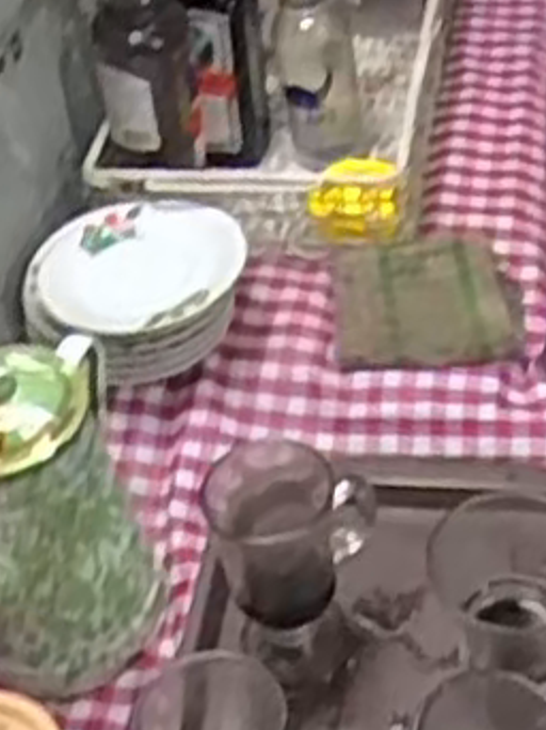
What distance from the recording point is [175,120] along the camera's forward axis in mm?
1035

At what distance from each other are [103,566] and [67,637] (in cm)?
5.1

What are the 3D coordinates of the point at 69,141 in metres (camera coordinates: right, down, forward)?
(-0.166, -0.182, 1.114)

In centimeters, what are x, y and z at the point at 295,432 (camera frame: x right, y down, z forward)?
(1.6, 4.7, 98.4)

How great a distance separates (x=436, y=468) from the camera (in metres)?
0.947

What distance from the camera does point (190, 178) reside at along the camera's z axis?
103.5cm

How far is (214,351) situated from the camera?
3.296 ft

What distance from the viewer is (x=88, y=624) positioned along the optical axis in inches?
33.06

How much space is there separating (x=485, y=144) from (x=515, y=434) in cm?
33.0

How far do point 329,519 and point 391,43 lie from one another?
0.610 metres

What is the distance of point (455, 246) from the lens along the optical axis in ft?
3.433

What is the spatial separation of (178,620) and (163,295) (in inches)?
8.84

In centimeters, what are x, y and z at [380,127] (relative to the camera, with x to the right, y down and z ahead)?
(9.2, -20.4, 116.3)

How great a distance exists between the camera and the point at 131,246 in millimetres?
1013

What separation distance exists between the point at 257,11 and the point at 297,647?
0.559 m

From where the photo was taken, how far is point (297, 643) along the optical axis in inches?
33.63

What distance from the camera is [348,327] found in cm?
100.0
